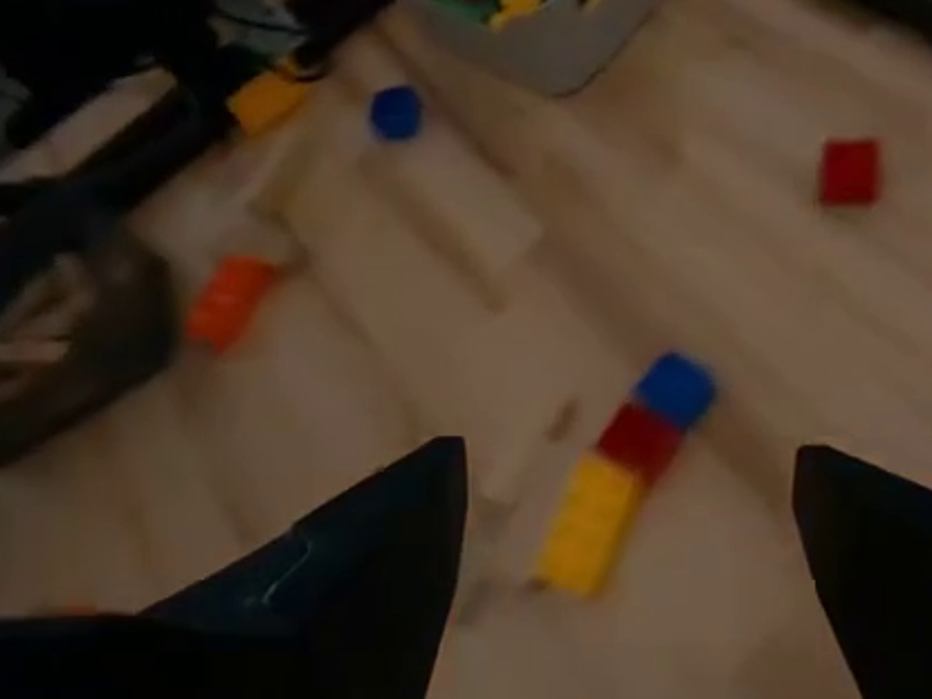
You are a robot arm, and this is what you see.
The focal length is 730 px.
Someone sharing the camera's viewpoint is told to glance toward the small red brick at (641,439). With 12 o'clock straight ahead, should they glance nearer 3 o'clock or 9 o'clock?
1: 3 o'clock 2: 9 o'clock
1
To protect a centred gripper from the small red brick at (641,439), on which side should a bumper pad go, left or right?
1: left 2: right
2
